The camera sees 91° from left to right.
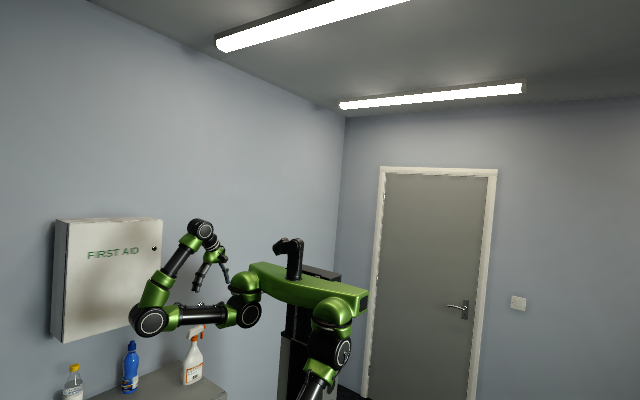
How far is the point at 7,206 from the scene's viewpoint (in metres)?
1.145

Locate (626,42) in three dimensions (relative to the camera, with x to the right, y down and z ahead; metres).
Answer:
(1.238, -0.636, 1.274)

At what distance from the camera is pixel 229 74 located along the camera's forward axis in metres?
1.874

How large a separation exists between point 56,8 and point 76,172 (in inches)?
24.69

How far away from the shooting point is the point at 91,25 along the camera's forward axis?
1.303 meters

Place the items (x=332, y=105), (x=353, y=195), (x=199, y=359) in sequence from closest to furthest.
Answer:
1. (x=199, y=359)
2. (x=332, y=105)
3. (x=353, y=195)

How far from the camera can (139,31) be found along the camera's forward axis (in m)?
1.453

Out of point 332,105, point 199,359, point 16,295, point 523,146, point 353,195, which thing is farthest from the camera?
point 353,195

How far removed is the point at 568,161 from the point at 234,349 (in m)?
2.482

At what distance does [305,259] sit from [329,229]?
1.329 feet

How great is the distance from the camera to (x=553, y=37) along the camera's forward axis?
4.200 feet

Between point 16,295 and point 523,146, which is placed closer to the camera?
point 16,295

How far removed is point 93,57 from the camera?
131.8 centimetres

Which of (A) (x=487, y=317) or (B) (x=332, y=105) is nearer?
(A) (x=487, y=317)

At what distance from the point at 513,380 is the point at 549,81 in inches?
76.28

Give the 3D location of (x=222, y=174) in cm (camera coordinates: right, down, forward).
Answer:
(-58.5, -15.3, 189.4)

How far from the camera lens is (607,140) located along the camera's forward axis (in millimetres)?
1906

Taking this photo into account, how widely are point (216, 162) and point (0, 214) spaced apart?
3.083 feet

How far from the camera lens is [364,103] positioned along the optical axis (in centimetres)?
225.9

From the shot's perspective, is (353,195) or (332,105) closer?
(332,105)

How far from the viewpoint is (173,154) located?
1635mm

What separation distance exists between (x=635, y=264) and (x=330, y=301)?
194.6 cm

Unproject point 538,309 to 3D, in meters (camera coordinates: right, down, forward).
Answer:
(1.446, 0.725, 2.089)
